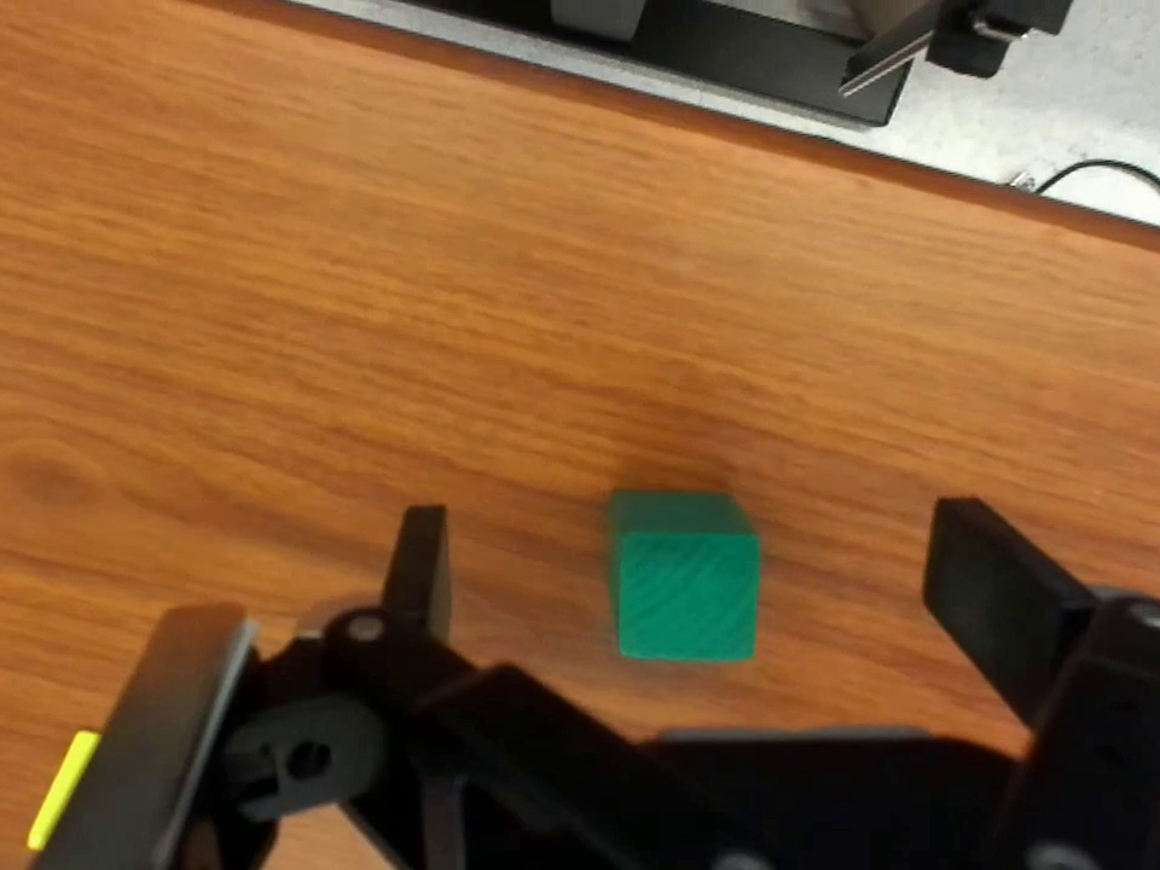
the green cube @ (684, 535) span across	3.3 centimetres.
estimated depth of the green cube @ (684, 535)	19.4 centimetres.
